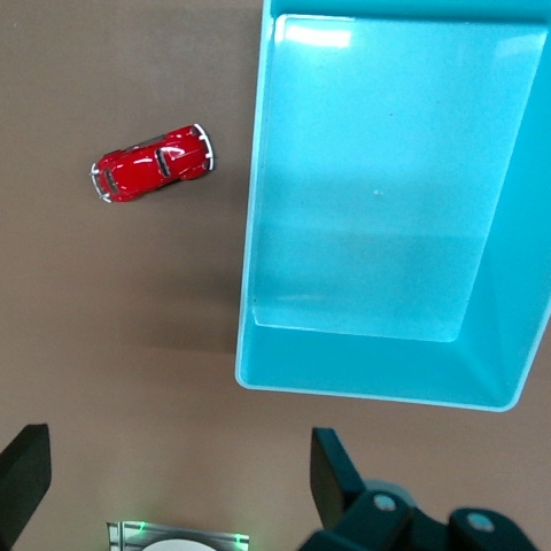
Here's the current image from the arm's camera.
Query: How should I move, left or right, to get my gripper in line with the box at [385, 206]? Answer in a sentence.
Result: Measured against the claw, the box at [385, 206] lies right.
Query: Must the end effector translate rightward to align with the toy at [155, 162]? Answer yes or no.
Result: no
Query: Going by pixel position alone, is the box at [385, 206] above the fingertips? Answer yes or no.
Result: Yes.
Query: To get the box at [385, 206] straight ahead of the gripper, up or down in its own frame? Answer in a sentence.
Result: In the gripper frame, pointing straight at the box at [385, 206] requires the gripper to move up.
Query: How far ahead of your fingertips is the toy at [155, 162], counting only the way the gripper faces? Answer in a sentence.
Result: Measured along the approach axis, the fingertips are short of the toy at [155, 162] by 25 cm.
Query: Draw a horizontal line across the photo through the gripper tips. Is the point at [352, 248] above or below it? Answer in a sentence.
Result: The point at [352, 248] appears above the gripper tips in the photo.
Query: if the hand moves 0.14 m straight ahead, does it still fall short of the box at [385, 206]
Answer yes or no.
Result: yes
